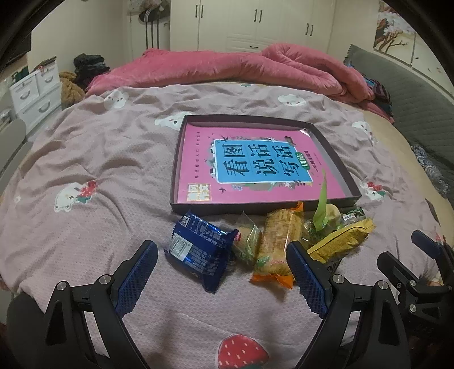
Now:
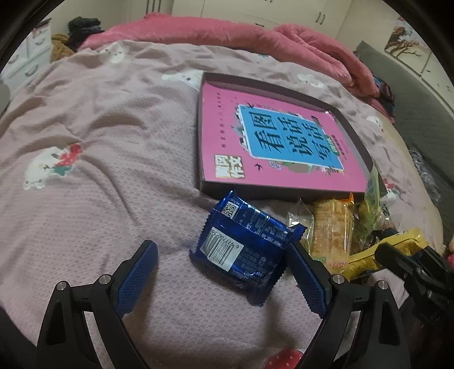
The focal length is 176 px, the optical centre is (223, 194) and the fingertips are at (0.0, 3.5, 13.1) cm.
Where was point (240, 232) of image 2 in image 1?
[190, 235]
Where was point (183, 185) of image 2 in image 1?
[160, 207]
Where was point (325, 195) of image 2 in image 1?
[279, 206]
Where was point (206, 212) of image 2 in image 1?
[175, 224]
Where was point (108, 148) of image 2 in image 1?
[115, 184]
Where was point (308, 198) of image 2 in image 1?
[262, 211]
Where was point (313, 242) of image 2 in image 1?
[259, 244]
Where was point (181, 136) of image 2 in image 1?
[165, 172]
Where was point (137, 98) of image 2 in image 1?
[134, 144]
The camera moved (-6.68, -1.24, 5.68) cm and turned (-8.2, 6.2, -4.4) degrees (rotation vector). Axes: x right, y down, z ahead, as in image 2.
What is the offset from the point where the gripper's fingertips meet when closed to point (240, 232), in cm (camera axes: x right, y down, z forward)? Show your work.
Match in image 1: (190, 235)
Lens distortion: small
Without the rotation = (190, 235) rotated by (8.2, -6.2, 4.4) degrees = (169, 207)
Shift in x = 169 - 240 = -71 px
Pixels from centre = 169 - 223 = -54 px
Depth = (focal length * move right - pixels from centre * move ahead) / shift = (176 * (-6.68) - (-54) * 5.68) / (-71) = (-1175.68 - (-306.72)) / (-71) = -868.96 / (-71) = 12.2 cm
Right of the camera = (x - centre x) * depth / focal length = (240 - 223) * 12.2 / 176 = 1.2 cm
Down from the camera = (y - centre y) * depth / focal length = (232 - 194) * 12.2 / 176 = 2.6 cm
Offset = (right, down, depth) - fingertips = (1.2, 2.6, 12.2) - (0.0, 3.5, 13.1) = (1.2, -0.9, -0.9) cm
Between the fingers? yes
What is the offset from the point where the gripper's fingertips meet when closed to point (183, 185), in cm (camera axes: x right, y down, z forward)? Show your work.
Match in image 1: (160, 207)
Lens distortion: too large to triangulate
Depth by eye: about 14.5 cm
Right of the camera = (x - centre x) * depth / focal length = (183 - 223) * 14.5 / 176 = -3.3 cm
Down from the camera = (y - centre y) * depth / focal length = (185 - 194) * 14.5 / 176 = -0.7 cm
Offset = (right, down, depth) - fingertips = (-3.3, -0.7, 14.5) - (0.0, 3.5, 13.1) = (-3.3, -4.2, 1.4) cm
Between the fingers? no
